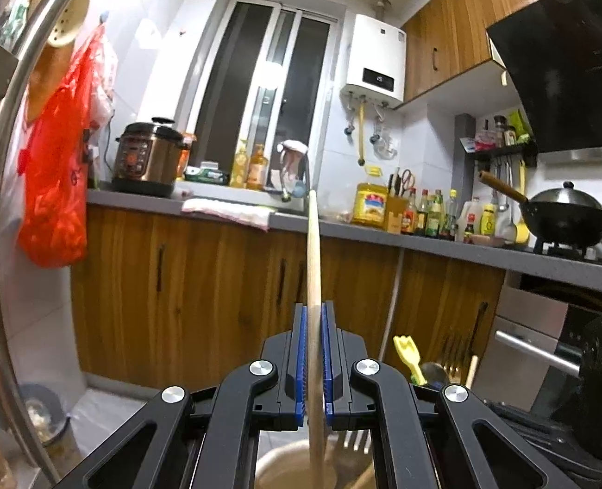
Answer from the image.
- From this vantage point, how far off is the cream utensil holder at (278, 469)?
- about 4.7 inches
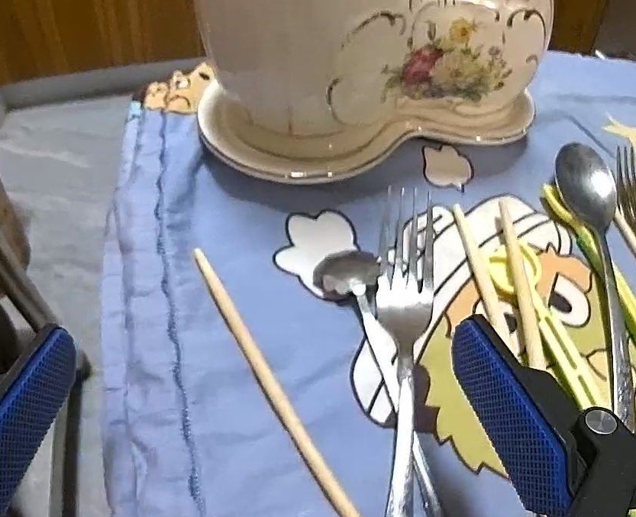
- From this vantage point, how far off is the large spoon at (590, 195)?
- about 8.2 inches
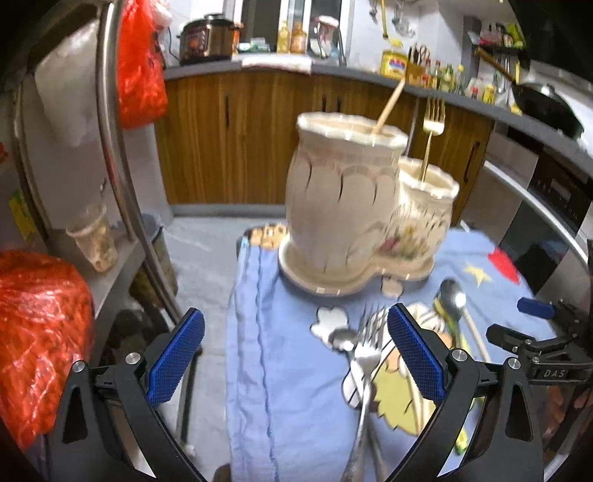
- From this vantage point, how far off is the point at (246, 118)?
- about 33.0 inches
